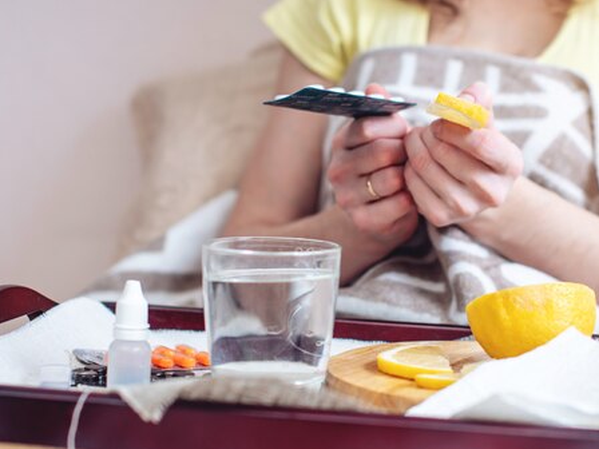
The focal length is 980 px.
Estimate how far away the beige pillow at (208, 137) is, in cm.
145.4
